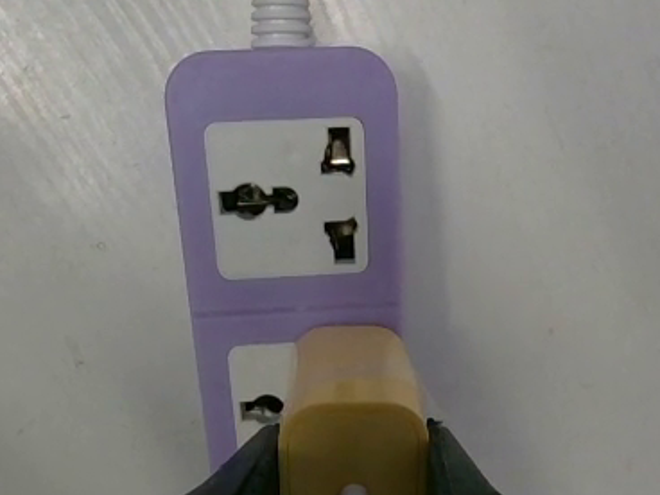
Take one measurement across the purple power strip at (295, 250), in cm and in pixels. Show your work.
Real size ≈ 4.7 cm
Endpoints: (185, 262), (399, 239)
Apparent size = √((399 − 185)² + (262 − 239)²) = 215 px
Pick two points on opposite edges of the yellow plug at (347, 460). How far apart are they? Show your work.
Real size ≈ 2.6 cm
Endpoints: (280, 460), (425, 460)
Apparent size = 425 − 280 = 145 px
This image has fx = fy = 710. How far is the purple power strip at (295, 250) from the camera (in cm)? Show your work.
Depth = focal length × real size ÷ apparent size = 710 × 4.7 ÷ 215 = 15.5 cm
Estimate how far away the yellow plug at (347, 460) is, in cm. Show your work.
Depth = focal length × real size ÷ apparent size = 710 × 2.6 ÷ 145 = 12.7 cm
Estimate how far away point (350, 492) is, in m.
0.13
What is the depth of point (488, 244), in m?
0.19
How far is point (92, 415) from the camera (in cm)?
19.7
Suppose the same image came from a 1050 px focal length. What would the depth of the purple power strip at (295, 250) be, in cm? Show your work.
Depth = focal length × real size ÷ apparent size = 1050 × 4.7 ÷ 215 = 23.0 cm
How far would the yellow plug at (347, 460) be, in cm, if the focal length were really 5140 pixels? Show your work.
Depth = focal length × real size ÷ apparent size = 5140 × 2.6 ÷ 145 = 92.2 cm
